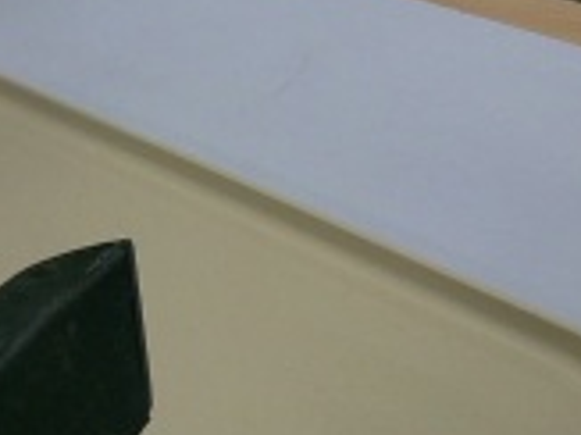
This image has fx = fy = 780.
**Question:** which is nearer, the tray at x=222, y=326 or point x=5, y=183
**Answer:** The tray at x=222, y=326.

**Question:** Say whether point x=365, y=340 is located less than 6.9 inches from the camera that shot this.
**Answer:** No.

**Question:** Camera distance of point x=108, y=169?
**Answer:** 14.4 inches.

**Question:** How far is point x=440, y=180 away from the tray at x=222, y=326?
**Answer:** 4.7 inches.

**Question:** For this image, determine the depth of point x=333, y=418.
**Answer:** 9.9 inches.

**Question:** For this image, is the camera closer to point x=158, y=205 or not, when compared with point x=347, y=361?
**Answer:** No.

